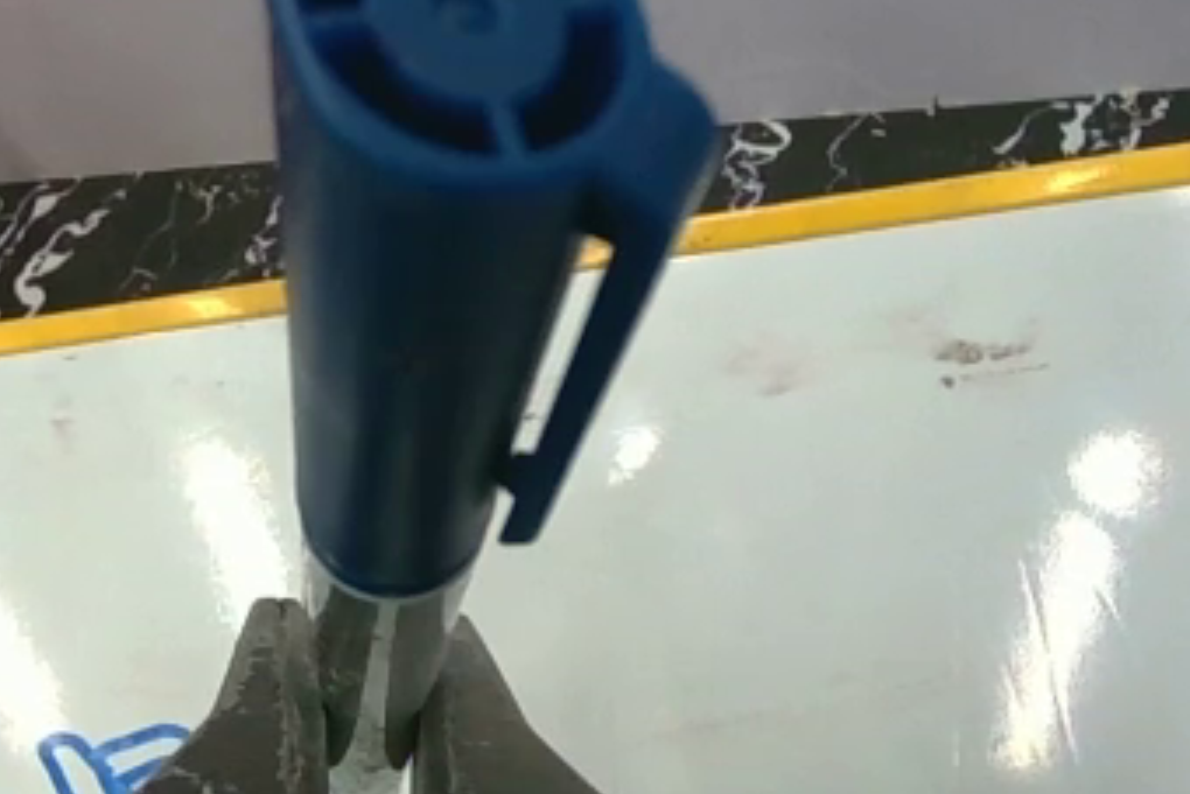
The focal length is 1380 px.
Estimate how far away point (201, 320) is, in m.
0.261
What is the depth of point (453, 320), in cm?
5.7
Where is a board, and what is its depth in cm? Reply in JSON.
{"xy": [1009, 536], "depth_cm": 22.0}
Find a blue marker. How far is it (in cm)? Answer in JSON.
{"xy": [481, 117], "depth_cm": 4.9}
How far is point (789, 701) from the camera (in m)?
0.228
